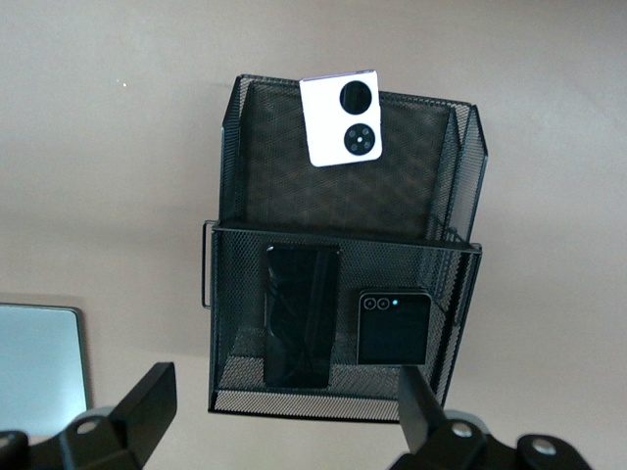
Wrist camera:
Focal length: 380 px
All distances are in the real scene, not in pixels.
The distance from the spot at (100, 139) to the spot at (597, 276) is 0.68 meters.
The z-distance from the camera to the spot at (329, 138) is 0.37 meters.
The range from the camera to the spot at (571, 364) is 0.56 meters.
